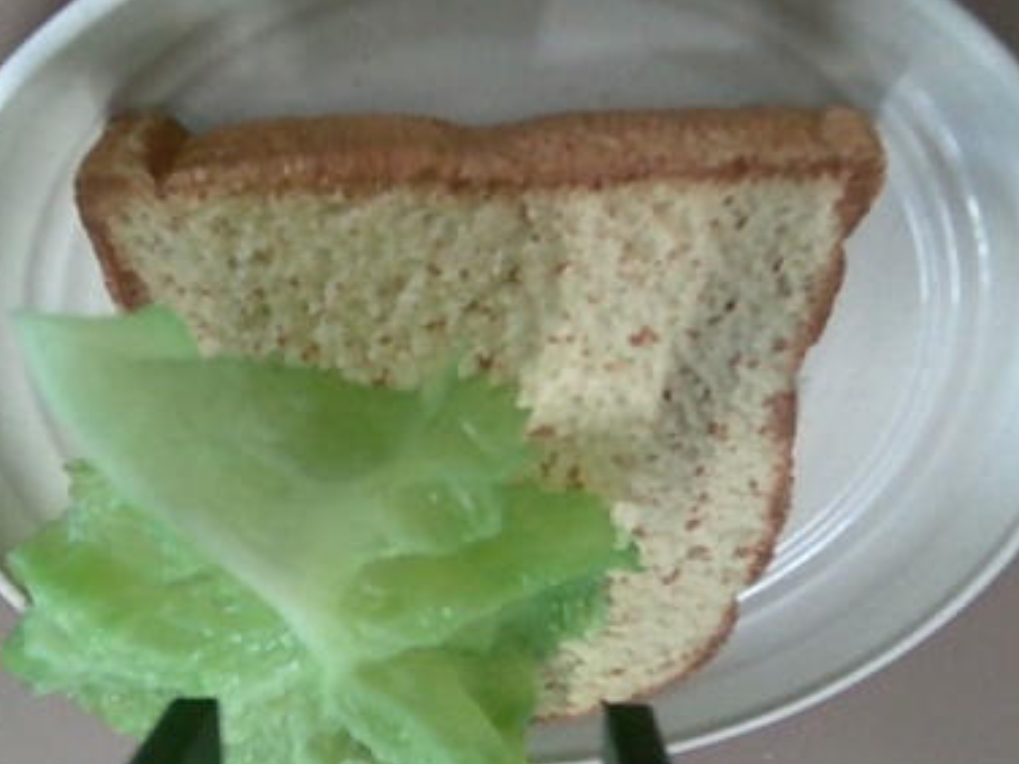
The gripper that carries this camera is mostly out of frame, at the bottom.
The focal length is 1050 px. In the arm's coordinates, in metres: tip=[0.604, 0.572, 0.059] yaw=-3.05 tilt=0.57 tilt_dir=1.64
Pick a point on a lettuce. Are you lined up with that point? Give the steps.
Lettuce: at (331, 556)
Going straight down, the gripper lands at: (418, 736)
Gap right in the picture ~ -0.013 m
Gap up in the picture ~ 0.027 m
Picture right, in the arm's axes = (cos(yaw), sin(yaw)) = (cos(-3.05), sin(-3.05)) = (-0.996, -0.091)
Picture up, in the arm's axes = (-sin(yaw), cos(yaw)) = (0.091, -0.996)
Move = gap right * picture right + gap up * picture up = -0.013 * (-0.996, -0.091) + 0.027 * (0.091, -0.996) = (0.015, -0.026) m
Target = tip + move = (0.604, 0.572) + (0.015, -0.026) = (0.619, 0.546) m
Distance to move = sqrt(0.015**2 + (-0.026)**2) = 0.030 m
Lined up (within 0.02 m)? 0.030 >= 0.02, so no
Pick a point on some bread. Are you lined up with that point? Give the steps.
Bread: at (632, 266)
Going straight down, the gripper lands at: (418, 736)
Gap right in the picture ~ 0.034 m
Gap up in the picture ~ 0.060 m
Picture right, in the arm's axes = (cos(yaw), sin(yaw)) = (cos(-3.05), sin(-3.05)) = (-0.996, -0.091)
Picture up, in the arm's axes = (-sin(yaw), cos(yaw)) = (0.091, -0.996)
Move = gap right * picture right + gap up * picture up = 0.034 * (-0.996, -0.091) + 0.060 * (0.091, -0.996) = (-0.028, -0.063) m
Target = tip + move = (0.604, 0.572) + (-0.028, -0.063) = (0.576, 0.509) m
Distance to move = sqrt((-0.028)**2 + (-0.063)**2) = 0.069 m
Lined up (within 0.02 m)? 0.069 >= 0.02, so no
